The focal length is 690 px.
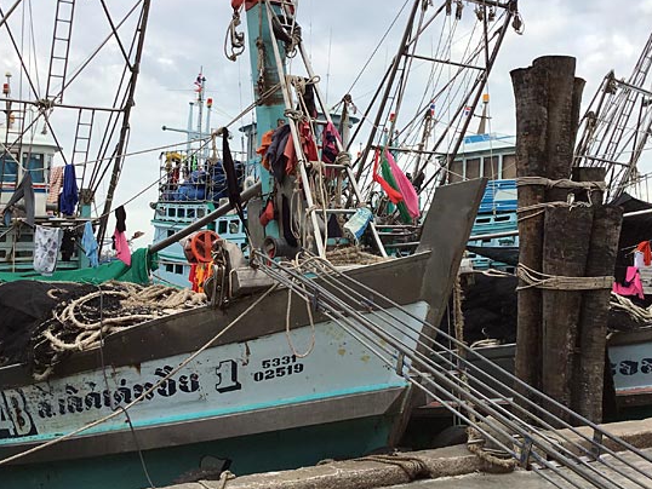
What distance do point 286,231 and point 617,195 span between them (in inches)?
455

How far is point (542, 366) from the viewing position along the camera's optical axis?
5802 mm

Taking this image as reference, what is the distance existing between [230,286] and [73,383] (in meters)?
2.01

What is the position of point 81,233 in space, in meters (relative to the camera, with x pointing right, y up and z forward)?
(-4.41, 0.21, 12.36)

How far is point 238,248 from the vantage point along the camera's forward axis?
5705 millimetres

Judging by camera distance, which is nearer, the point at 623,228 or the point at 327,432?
the point at 327,432

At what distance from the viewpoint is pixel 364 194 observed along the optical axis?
1230 centimetres

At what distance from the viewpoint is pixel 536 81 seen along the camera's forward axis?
5.76 meters

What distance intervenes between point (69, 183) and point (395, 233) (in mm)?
6116

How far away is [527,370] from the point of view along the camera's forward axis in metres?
5.87

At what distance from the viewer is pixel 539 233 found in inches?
227

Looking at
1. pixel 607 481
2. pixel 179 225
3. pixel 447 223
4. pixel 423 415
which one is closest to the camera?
pixel 607 481

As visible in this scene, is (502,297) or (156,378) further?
(502,297)

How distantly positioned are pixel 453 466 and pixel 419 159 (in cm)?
1163

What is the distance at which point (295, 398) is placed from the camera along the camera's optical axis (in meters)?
5.72

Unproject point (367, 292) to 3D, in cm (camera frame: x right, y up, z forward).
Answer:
(34, -39, 558)

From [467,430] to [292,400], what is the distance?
151cm

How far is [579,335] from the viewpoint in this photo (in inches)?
224

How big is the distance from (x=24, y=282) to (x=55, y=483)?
2.08m

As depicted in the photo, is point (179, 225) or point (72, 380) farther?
point (179, 225)

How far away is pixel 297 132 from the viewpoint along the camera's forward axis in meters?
6.86

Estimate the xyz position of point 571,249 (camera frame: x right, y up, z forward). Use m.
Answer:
(1.96, -0.04, 5.56)

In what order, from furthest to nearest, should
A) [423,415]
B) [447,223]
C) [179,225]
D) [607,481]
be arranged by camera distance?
[179,225], [423,415], [447,223], [607,481]
